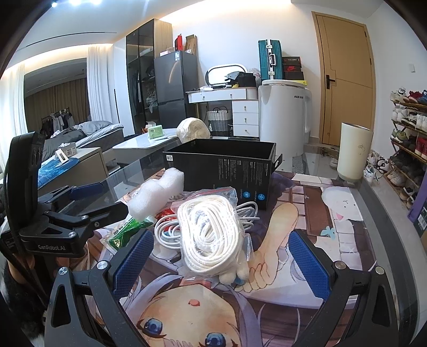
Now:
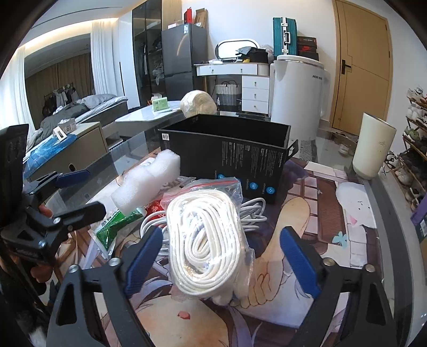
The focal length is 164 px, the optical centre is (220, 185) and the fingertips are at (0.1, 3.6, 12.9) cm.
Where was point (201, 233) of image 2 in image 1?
[207, 225]
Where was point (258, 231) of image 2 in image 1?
[253, 231]
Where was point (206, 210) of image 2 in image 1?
[210, 208]
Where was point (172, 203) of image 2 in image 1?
[181, 206]
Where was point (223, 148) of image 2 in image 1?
[219, 165]
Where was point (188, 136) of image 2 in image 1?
[189, 156]
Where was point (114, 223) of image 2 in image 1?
[127, 230]
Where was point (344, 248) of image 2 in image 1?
[332, 239]
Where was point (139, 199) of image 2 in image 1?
[151, 208]
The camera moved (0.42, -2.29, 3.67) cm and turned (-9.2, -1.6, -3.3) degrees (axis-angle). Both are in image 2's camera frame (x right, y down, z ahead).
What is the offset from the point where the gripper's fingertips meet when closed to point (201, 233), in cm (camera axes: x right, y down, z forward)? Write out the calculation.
Match in image 1: (207, 225)
Lens distortion: small
Corrected for the turn = (207, 225) rotated by (9.2, 1.6, 3.3) degrees = (210, 197)
Parallax in y = 197 − 233 = -36 px
Pixels from centre = 197 − 185 = 12 px
Depth = (focal length × move down − pixels from centre × move ahead) ÷ parallax = (164 × (-2.29) − 12 × 3.67) ÷ (-36) = (-375.56 − 44.04) ÷ (-36) = -419.6 ÷ (-36) = 11.7 cm
Right of the camera ≈ -1.4 cm
Down from the camera ≈ 3.6 cm
Offset = (right, down, depth) − fingertips = (-1.4, 3.6, 11.7) − (0.1, 3.6, 12.9) = (-1.5, 0.0, -1.2) cm
If I closed now, would that point be between the fingertips? yes
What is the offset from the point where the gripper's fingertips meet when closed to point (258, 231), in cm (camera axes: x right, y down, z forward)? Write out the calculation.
Match in image 1: (253, 231)
Lens distortion: small
Corrected for the turn = (253, 231) rotated by (9.2, 1.6, 3.3) degrees = (255, 206)
Parallax in y = 206 − 231 = -25 px
Pixels from centre = 206 − 185 = 21 px
Depth = (focal length × move down − pixels from centre × move ahead) ÷ parallax = (164 × (-2.29) − 21 × 3.67) ÷ (-25) = (-375.56 − 77.07) ÷ (-25) = -452.63 ÷ (-25) = 18.1 cm
Right of the camera ≈ 4.3 cm
Down from the camera ≈ 5.4 cm
Offset = (right, down, depth) − fingertips = (4.3, 5.4, 18.1) − (0.1, 3.6, 12.9) = (4.2, 1.8, 5.2) cm
If I closed now, would that point be between the fingertips? no
